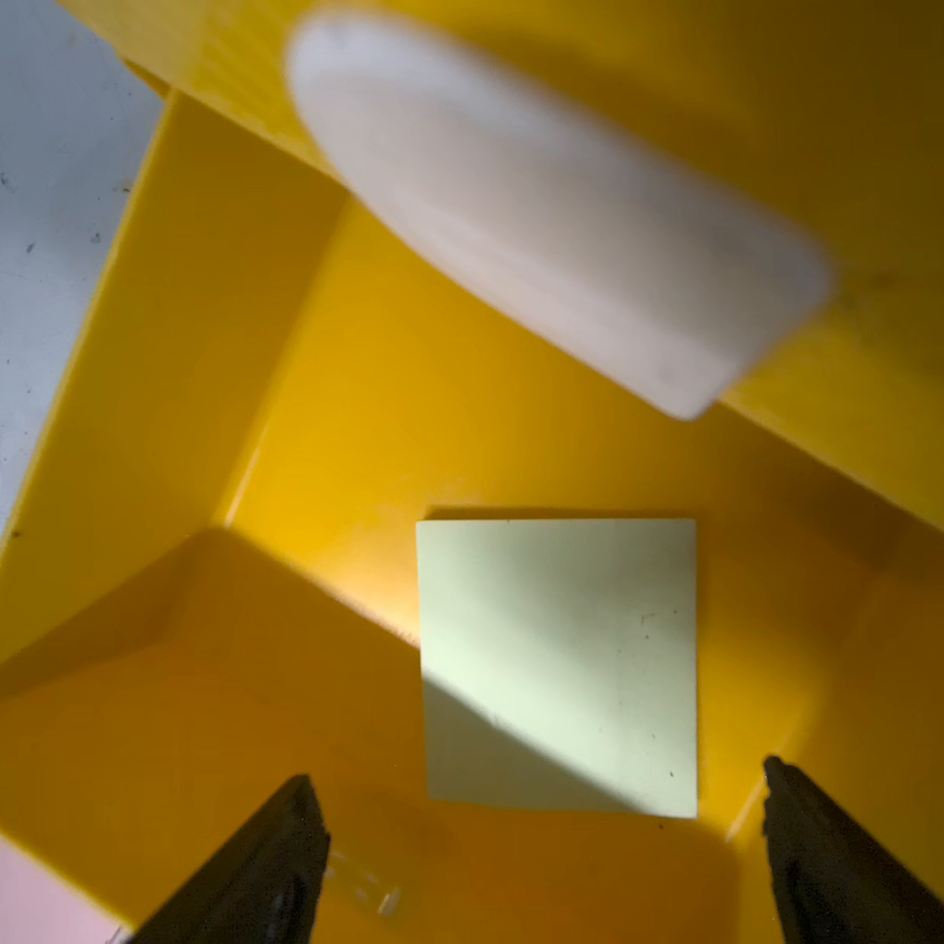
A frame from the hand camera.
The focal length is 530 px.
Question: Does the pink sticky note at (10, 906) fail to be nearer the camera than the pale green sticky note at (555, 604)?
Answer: Yes.

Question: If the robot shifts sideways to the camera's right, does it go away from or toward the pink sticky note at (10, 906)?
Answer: Away from.

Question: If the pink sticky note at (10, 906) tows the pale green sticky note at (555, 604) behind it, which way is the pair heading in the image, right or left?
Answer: Left.

